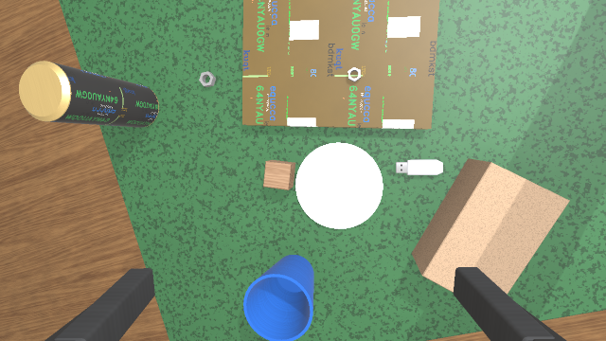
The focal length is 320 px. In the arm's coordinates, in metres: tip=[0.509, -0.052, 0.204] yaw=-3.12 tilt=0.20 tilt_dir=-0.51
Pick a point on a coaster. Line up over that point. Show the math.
Coaster: pixel (339, 186)
Spot straight below the gripper: (342, 183)
Offset right in the picture: about -0.003 m
Offset up in the picture: about -0.003 m
Picture right, in the arm's axes = (cos(yaw), sin(yaw)) = (cos(-3.12), sin(-3.12)) = (-1.000, -0.022)
Picture up, in the arm's axes = (-sin(yaw), cos(yaw)) = (0.022, -1.000)
Move = offset right * picture right + offset up * picture up = -0.003 * (-1.000, -0.022) + (-0.003) * (0.022, -1.000) = (0.003, 0.003) m
New position = tip + move = (0.509, -0.052) + (0.003, 0.003) = (0.512, -0.049) m
Length of the move = sqrt(0.003^2 + 0.003^2) = 0.004 m
Lined up already (within 0.02 m)? 0.004 < 0.02, so yes
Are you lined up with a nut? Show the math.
Nut: pixel (356, 70)
Spot straight below the gripper: (342, 183)
Offset right in the picture: about 0.016 m
Offset up in the picture: about 0.124 m
Picture right, in the arm's axes = (cos(yaw), sin(yaw)) = (cos(-3.12), sin(-3.12)) = (-1.000, -0.022)
Picture up, in the arm's axes = (-sin(yaw), cos(yaw)) = (0.022, -1.000)
Move = offset right * picture right + offset up * picture up = 0.016 * (-1.000, -0.022) + 0.124 * (0.022, -1.000) = (-0.013, -0.124) m
New position = tip + move = (0.509, -0.052) + (-0.013, -0.124) = (0.496, -0.176) m
Length of the move = sqrt((-0.013)^2 + (-0.124)^2) = 0.125 m
Lined up (within 0.02 m)? 0.125 >= 0.02, so no
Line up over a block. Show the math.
Block: pixel (279, 174)
Spot straight below the gripper: (342, 183)
Offset right in the picture: about -0.068 m
Offset up in the picture: about 0.012 m
Picture right, in the arm's axes = (cos(yaw), sin(yaw)) = (cos(-3.12), sin(-3.12)) = (-1.000, -0.022)
Picture up, in the arm's axes = (-sin(yaw), cos(yaw)) = (0.022, -1.000)
Move = offset right * picture right + offset up * picture up = -0.068 * (-1.000, -0.022) + 0.012 * (0.022, -1.000) = (0.068, -0.011) m
New position = tip + move = (0.509, -0.052) + (0.068, -0.011) = (0.577, -0.063) m
Length of the move = sqrt(0.068^2 + (-0.011)^2) = 0.069 m
Lined up already (within 0.02 m)? 0.069 >= 0.02, so no
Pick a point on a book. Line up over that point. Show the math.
Book: pixel (321, 57)
Spot straight below the gripper: (342, 183)
Offset right in the picture: about -0.023 m
Offset up in the picture: about 0.141 m
Picture right, in the arm's axes = (cos(yaw), sin(yaw)) = (cos(-3.12), sin(-3.12)) = (-1.000, -0.022)
Picture up, in the arm's axes = (-sin(yaw), cos(yaw)) = (0.022, -1.000)
Move = offset right * picture right + offset up * picture up = -0.023 * (-1.000, -0.022) + 0.141 * (0.022, -1.000) = (0.026, -0.140) m
New position = tip + move = (0.509, -0.052) + (0.026, -0.140) = (0.535, -0.192) m
Length of the move = sqrt(0.026^2 + (-0.140)^2) = 0.142 m
Lined up already (within 0.02 m)? 0.142 >= 0.02, so no
